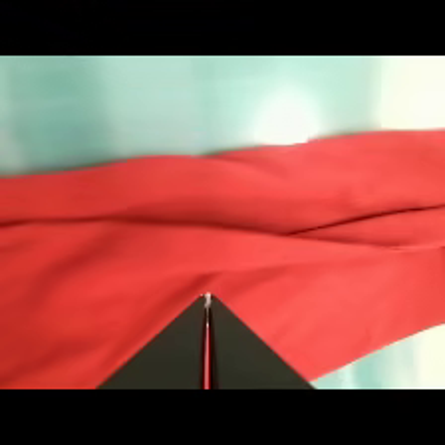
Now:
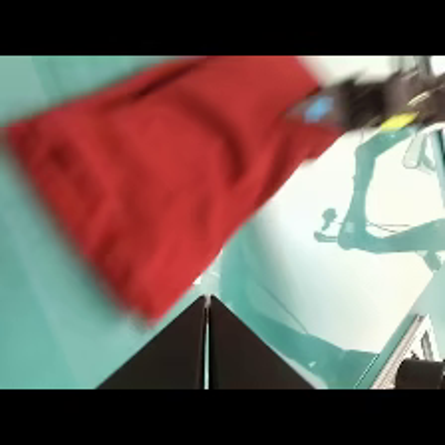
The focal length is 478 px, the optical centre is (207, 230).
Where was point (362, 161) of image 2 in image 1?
out of view
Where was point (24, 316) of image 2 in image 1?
out of view
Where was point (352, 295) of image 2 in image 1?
out of view
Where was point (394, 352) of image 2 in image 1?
out of view
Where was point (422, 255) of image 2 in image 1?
out of view
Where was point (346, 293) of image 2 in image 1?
out of view
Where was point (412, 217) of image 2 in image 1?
out of view
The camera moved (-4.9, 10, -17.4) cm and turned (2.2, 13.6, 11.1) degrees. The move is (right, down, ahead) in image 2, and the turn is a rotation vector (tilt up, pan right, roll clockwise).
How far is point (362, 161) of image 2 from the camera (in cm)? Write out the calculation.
Match in image 1: out of view, so can't triangulate
Depth ≈ 72.4 cm
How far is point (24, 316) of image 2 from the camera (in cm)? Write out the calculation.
Match in image 1: out of view, so can't triangulate
Depth ≈ 36.3 cm
